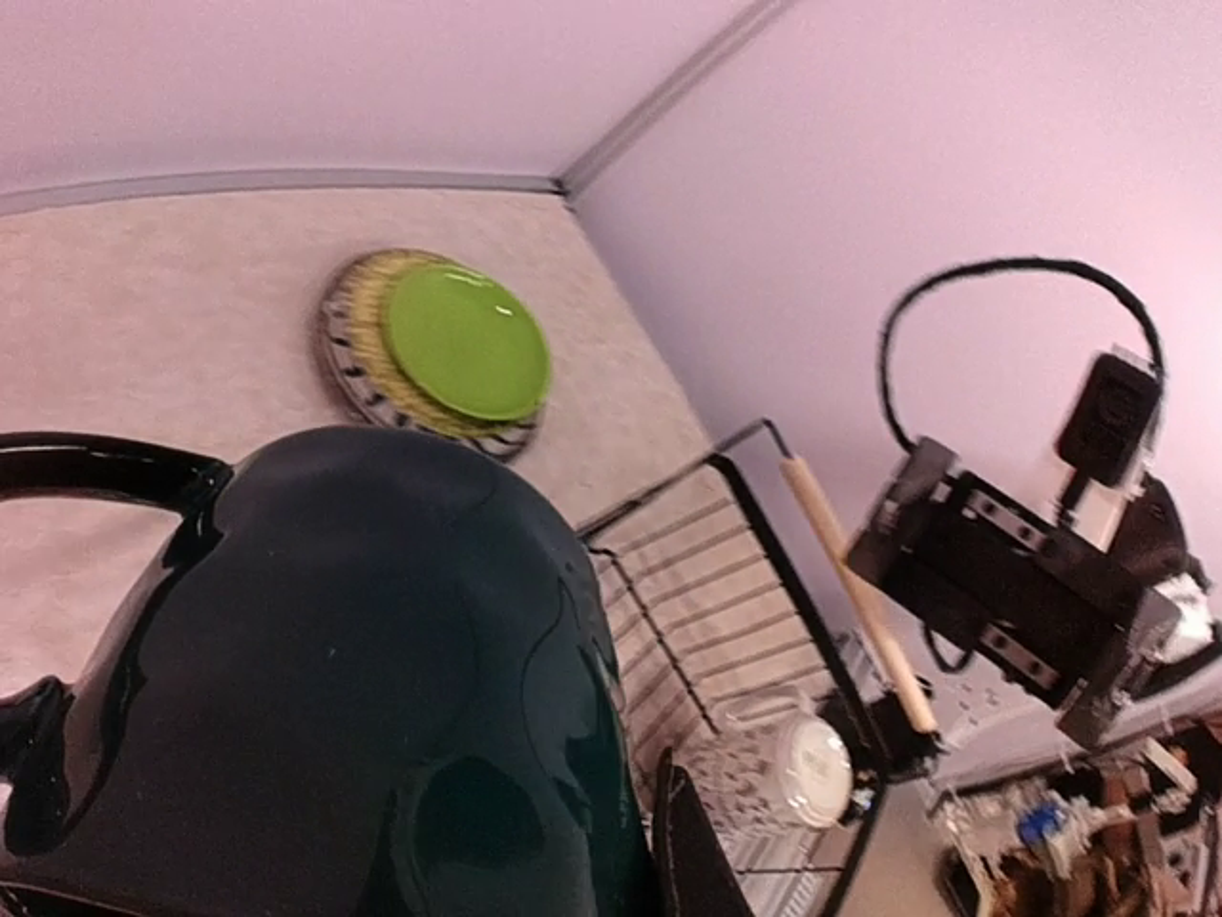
The white flower-patterned cup stays put; if you carried the lime-green plate near (464, 339) there, would you move it right or left across the image?

Right

Is the measured width of the lime-green plate near (464, 339) below 310 millimeters?

Yes

As seen in the frame, should the white flower-patterned cup be carried up or down to reach the lime-green plate near (464, 339)?

Up

